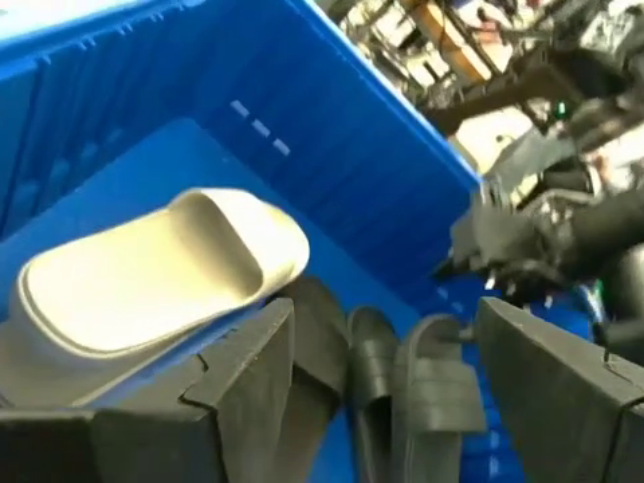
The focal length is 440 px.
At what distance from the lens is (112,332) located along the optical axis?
280mm

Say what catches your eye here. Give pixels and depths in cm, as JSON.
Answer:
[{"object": "light grey slide", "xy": [152, 295], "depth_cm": 30.9}]

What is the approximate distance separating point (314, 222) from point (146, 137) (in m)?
0.23

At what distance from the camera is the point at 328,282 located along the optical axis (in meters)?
0.56

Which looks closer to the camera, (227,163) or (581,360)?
(581,360)

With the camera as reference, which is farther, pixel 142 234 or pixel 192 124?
pixel 192 124

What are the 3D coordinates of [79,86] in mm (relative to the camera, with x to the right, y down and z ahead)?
(-152, -97, 284)

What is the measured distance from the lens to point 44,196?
36.3cm

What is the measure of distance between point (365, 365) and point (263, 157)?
0.954 feet

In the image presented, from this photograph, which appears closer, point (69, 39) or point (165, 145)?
point (69, 39)

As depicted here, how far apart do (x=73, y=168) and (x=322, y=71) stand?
0.861 feet

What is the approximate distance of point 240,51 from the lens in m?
0.48

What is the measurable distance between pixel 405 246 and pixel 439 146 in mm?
145

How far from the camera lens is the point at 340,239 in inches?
23.52

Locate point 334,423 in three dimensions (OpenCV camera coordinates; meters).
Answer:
(0.014, 0.189, 0.450)

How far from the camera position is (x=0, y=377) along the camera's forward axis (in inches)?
11.71

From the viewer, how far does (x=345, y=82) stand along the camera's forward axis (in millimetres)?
475

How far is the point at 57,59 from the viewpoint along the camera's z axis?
244 millimetres
